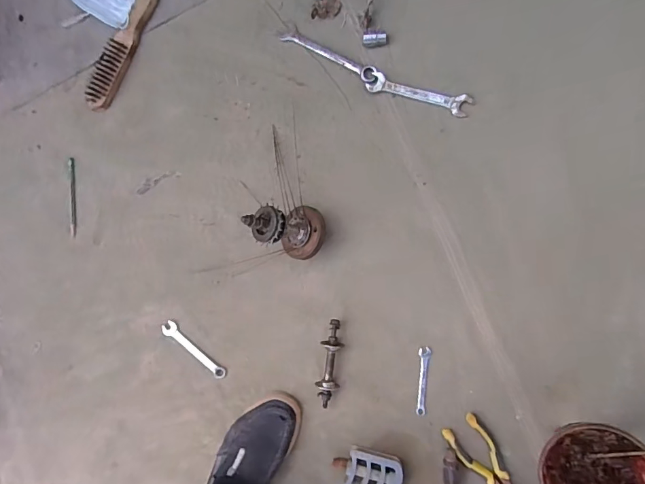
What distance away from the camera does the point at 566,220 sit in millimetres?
698

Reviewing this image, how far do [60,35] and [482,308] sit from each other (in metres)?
0.93

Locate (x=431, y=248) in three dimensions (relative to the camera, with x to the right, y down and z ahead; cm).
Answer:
(18.1, 1.1, 71.7)

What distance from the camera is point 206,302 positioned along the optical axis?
78.2 centimetres

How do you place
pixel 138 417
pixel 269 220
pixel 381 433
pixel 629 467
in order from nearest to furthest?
pixel 629 467
pixel 269 220
pixel 381 433
pixel 138 417

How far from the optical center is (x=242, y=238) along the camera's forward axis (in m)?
0.78

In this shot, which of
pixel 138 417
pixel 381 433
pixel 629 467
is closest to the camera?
pixel 629 467

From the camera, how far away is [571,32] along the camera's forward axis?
73.3cm

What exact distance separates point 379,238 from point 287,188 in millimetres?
180

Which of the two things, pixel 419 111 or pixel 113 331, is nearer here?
pixel 419 111

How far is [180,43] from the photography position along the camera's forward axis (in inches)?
31.44

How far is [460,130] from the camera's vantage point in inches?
28.43

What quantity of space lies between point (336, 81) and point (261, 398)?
0.57m

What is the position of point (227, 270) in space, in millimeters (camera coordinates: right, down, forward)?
(-171, 51, 780)

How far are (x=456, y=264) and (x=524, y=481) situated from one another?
35.4 cm

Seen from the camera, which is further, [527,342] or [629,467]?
[527,342]

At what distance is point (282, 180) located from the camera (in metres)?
0.75

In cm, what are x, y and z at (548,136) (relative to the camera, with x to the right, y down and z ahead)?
(36.5, -17.0, 70.2)

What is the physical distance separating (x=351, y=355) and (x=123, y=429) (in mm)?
453

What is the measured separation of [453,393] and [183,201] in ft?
1.87

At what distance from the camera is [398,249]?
73.4 cm

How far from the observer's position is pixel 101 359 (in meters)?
0.81

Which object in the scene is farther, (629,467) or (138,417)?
(138,417)
